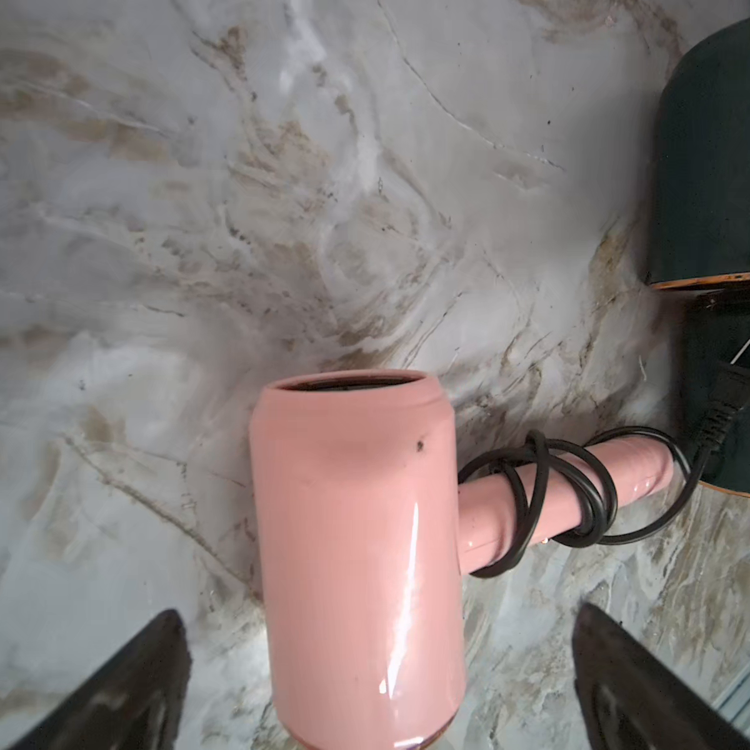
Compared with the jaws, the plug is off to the right.
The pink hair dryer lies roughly 0.032 m from the fingertips.
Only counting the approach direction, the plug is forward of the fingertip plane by 0.148 m.
